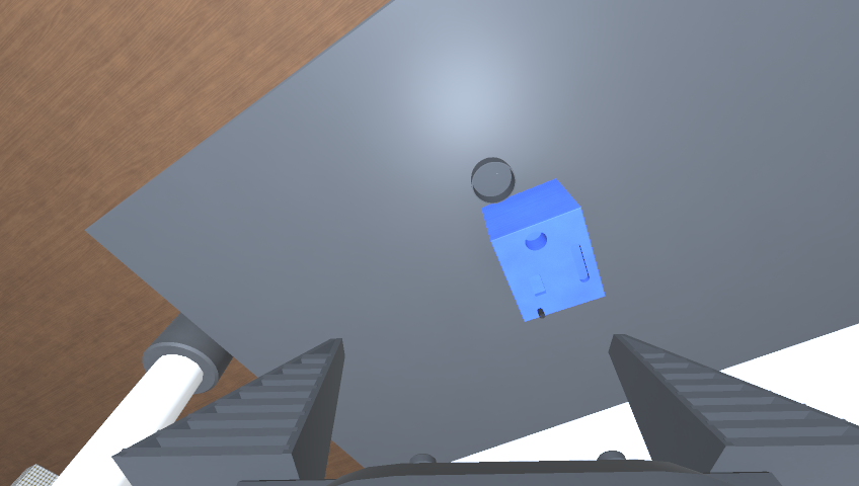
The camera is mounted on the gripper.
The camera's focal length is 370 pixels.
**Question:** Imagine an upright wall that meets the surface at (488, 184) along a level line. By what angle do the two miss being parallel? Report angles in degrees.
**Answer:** 90

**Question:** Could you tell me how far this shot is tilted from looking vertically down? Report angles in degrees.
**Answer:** 29

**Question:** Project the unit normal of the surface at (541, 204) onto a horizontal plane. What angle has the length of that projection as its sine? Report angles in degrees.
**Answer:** 90

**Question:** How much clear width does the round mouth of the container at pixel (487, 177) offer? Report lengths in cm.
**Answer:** 4

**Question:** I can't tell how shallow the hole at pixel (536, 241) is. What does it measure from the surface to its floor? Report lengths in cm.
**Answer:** 2

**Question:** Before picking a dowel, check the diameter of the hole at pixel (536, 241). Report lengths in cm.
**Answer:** 2

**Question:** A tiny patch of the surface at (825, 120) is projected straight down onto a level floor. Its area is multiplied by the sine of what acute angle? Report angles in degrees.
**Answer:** 90

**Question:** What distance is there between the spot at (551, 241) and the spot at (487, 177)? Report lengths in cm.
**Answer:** 9

